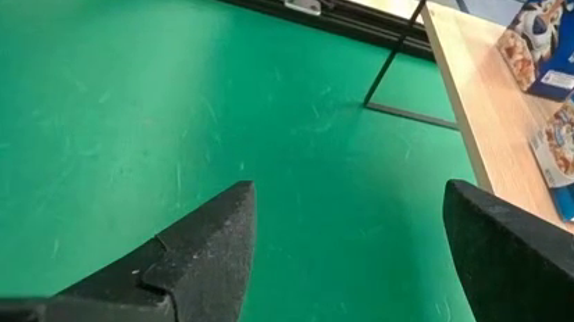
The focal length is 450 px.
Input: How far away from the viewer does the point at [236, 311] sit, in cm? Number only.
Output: 9.3
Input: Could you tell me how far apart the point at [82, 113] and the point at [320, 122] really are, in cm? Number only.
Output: 23.0
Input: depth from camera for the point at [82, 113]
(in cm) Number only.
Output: 40.3
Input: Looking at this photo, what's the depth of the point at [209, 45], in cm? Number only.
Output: 51.7
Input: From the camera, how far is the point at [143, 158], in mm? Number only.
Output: 393
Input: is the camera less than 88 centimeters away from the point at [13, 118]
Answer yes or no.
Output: yes
